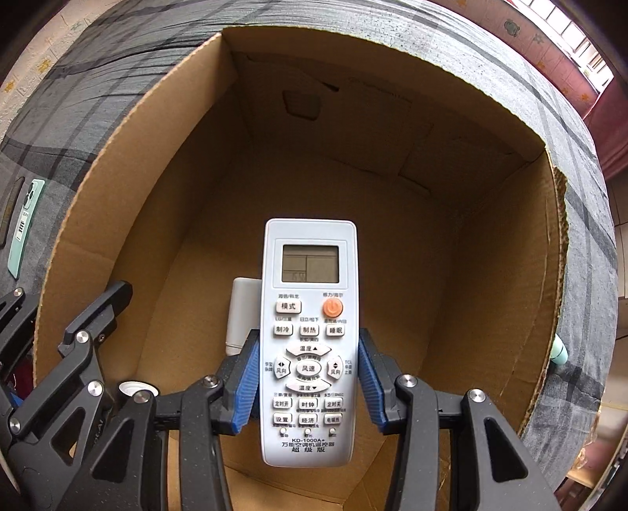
**Question:** Distance between the white remote control at (308, 327) and the box at (269, 121) please
Answer in cm.
**Answer:** ~16.3 cm.

**Question:** How far should the jaws open to grab the white remote control? Answer in cm.
**Answer:** ~4.5 cm.

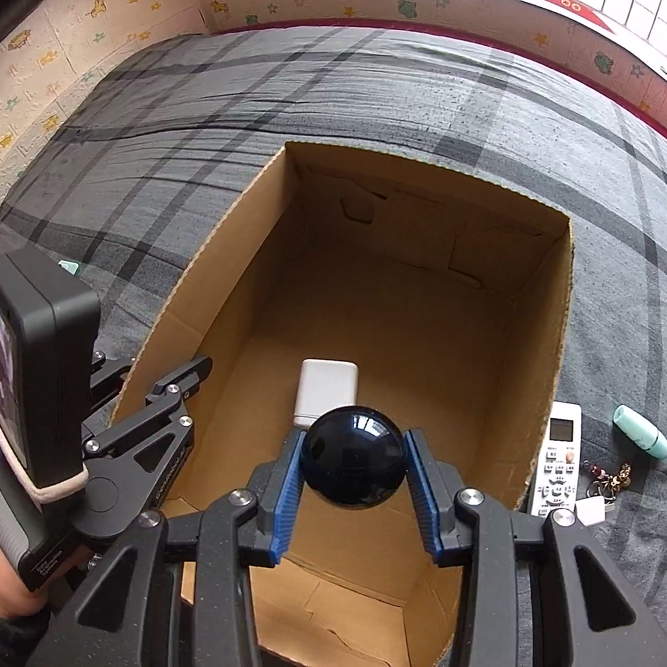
**Question:** Distance between the cardboard box at (429, 276) and the glossy dark blue ball at (352, 457) please
Answer in cm.
**Answer:** ~21.7 cm.

**Question:** How far should the jaws open to grab the glossy dark blue ball? Answer in cm.
**Answer:** ~3.5 cm.

